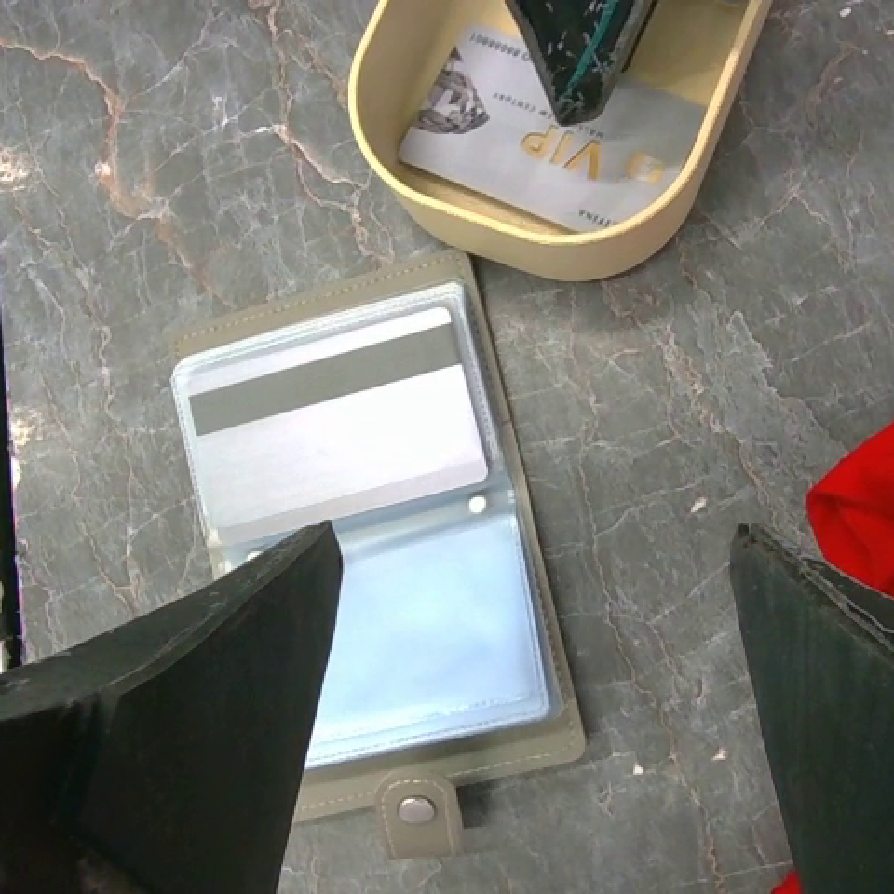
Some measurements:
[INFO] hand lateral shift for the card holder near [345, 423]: left 57 mm
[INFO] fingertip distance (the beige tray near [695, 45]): 187 mm
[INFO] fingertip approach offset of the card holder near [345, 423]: 77 mm
